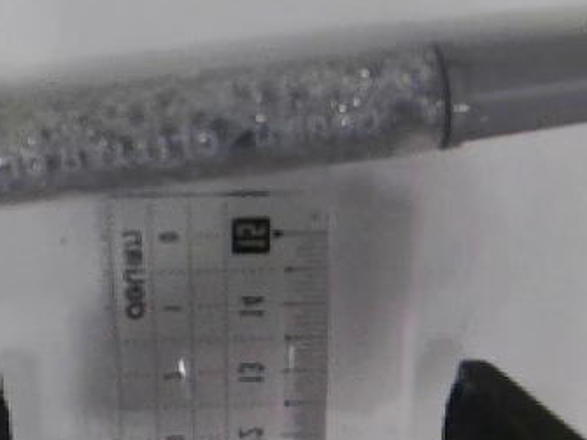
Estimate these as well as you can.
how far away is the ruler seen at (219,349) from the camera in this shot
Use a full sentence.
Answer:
From the lens, the ruler seen at (219,349) is about 11.6 centimeters away.
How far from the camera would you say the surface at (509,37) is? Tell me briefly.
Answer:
The depth of the surface at (509,37) is 11.9 centimeters.
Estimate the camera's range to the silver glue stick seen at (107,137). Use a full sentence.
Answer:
Relative to the camera, the silver glue stick seen at (107,137) sits at a depth of 10.5 centimeters.
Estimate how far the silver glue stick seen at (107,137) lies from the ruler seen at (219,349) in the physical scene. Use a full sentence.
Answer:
As the crow flies, the ruler seen at (219,349) to the silver glue stick seen at (107,137) is 3.2 centimeters.
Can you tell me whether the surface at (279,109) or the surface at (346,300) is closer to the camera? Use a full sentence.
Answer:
Between the surface at (346,300) and the surface at (279,109), the nearer to the camera turns out to be the surface at (279,109).
